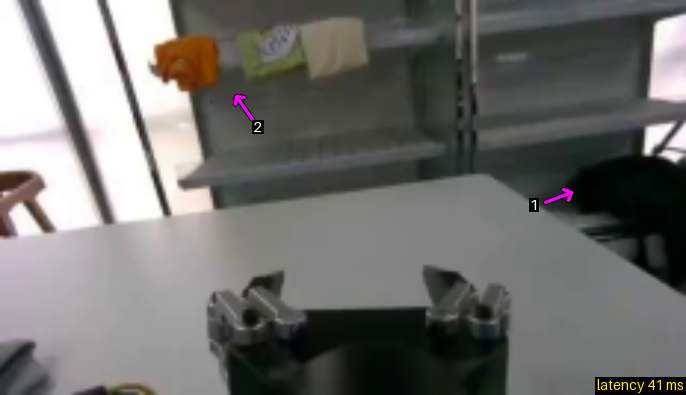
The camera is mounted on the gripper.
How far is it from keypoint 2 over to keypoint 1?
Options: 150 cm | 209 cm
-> 150 cm
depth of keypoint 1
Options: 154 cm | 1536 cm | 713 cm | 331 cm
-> 154 cm
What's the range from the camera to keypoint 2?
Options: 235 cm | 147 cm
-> 147 cm
